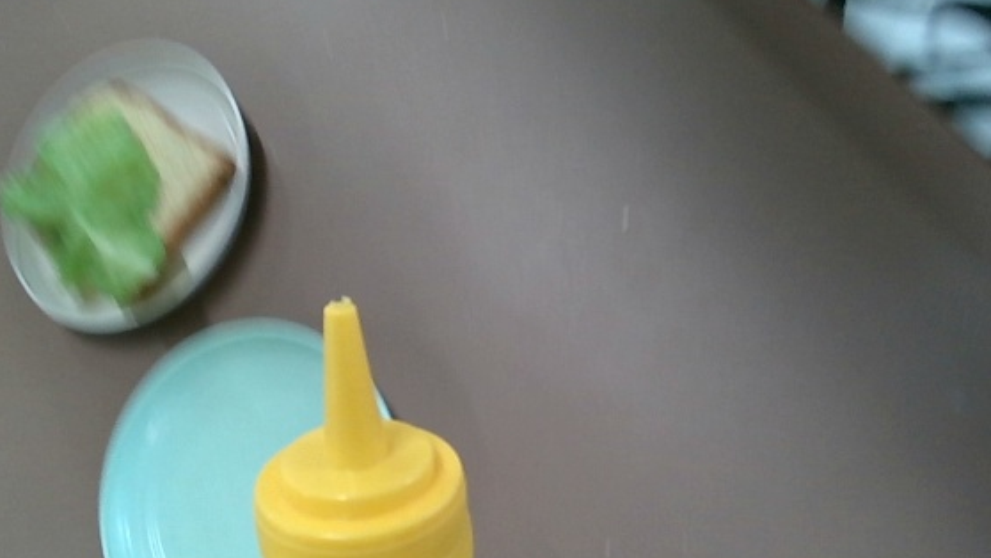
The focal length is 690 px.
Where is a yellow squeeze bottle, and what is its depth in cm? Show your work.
Pixel: (364, 537)
Opposite edges: (262, 551), (469, 521)
Size in the image = √((469 - 262)² + (551 - 521)²) = 209 px
True size ≈ 3.4 cm
Distance = focal length × true size / size in the image = 690 × 3.4 / 209 = 11.2 cm
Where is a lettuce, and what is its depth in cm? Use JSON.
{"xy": [86, 194], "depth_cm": 44.7}
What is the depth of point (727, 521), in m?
0.330
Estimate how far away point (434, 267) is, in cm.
40.8
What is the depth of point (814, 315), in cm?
33.7
